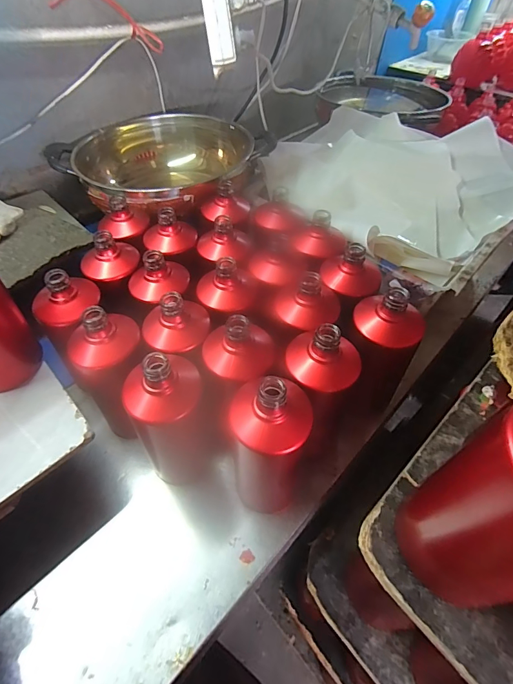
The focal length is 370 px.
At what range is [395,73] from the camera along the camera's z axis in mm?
1322

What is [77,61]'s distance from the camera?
63.4 cm

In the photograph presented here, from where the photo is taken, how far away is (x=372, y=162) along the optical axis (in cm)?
72.4

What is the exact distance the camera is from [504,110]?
106.0cm

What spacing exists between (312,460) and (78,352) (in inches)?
12.77

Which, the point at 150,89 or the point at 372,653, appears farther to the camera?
the point at 150,89

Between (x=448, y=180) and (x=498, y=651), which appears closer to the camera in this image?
(x=498, y=651)

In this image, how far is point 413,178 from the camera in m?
0.702

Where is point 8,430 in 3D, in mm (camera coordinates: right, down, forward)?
(-264, 91, 396)

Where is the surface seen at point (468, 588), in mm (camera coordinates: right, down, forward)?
(146, 167, 285)

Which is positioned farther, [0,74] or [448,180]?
[448,180]

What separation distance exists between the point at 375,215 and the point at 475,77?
0.945 metres

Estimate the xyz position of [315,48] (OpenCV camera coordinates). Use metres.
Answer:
(0.174, -0.871, 1.007)

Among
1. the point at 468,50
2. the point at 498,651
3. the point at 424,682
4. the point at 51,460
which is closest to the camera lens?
the point at 498,651

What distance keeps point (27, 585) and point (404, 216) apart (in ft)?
2.488

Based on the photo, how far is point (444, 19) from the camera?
1387mm

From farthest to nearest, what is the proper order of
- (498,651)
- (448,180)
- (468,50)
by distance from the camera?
(468,50) > (448,180) > (498,651)

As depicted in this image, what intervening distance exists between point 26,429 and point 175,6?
2.689 ft

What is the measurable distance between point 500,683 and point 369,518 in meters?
0.116

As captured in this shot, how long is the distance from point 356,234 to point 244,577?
463 millimetres

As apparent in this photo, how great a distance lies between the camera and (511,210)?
67.6 cm

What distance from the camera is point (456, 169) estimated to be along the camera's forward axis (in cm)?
72.6

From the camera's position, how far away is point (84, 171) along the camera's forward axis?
0.685m
